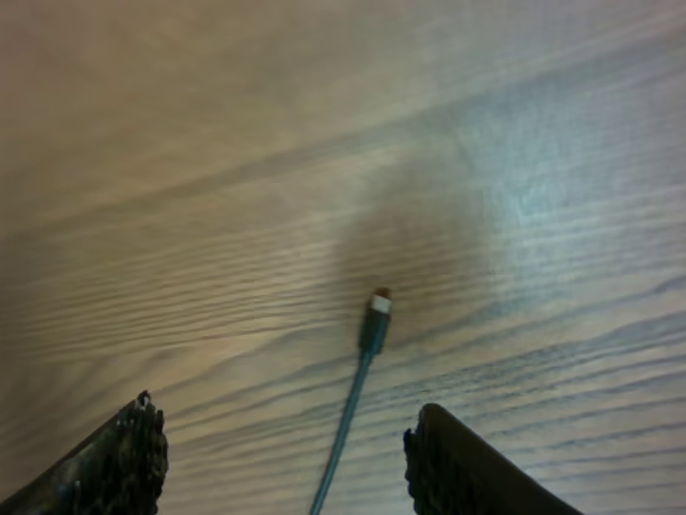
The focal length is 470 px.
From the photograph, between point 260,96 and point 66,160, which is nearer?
point 260,96

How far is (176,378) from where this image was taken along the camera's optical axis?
0.843 ft

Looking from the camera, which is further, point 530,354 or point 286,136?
point 286,136

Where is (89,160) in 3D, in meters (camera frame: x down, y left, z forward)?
(-0.059, 0.154, 0.266)

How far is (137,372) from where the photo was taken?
26.3 cm

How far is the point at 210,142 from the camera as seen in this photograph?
0.247 metres

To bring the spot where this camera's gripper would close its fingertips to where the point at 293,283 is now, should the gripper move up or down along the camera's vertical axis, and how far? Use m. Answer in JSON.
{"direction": "up", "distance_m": 0.021}

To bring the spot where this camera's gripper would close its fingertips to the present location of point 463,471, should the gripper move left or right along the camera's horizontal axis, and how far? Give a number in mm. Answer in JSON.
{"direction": "right", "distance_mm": 28}

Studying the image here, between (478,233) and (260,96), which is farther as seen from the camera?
(260,96)

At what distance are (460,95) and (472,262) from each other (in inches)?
3.02

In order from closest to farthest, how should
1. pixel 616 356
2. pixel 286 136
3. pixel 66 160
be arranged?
pixel 616 356, pixel 286 136, pixel 66 160

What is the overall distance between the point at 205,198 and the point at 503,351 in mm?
169

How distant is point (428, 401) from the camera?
0.225m

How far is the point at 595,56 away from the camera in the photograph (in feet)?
0.672

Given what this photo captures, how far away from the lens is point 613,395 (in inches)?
8.19

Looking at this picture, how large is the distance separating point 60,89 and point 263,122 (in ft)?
0.462

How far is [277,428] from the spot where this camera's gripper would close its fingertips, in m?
0.162

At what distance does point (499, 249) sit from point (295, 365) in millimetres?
115

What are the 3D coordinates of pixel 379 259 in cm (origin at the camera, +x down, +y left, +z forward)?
(0.1, -1.7, 22.8)

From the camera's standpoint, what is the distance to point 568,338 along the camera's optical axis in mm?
211

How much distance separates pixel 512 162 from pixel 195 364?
0.192 meters

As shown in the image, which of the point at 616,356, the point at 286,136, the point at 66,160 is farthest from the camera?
the point at 66,160

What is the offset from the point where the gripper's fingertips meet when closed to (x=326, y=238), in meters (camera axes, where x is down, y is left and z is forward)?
(-0.044, -0.001, 0.139)

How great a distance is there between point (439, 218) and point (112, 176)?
18.8 cm

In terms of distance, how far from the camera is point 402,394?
8.98 inches

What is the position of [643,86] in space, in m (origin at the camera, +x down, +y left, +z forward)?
(-0.070, -0.122, 0.201)

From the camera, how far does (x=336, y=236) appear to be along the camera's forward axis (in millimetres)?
233
